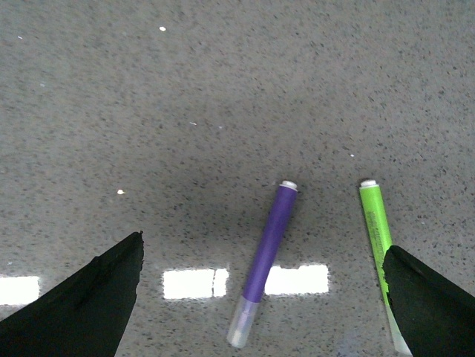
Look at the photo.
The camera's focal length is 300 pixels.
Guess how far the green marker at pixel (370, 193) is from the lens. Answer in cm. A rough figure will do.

24cm

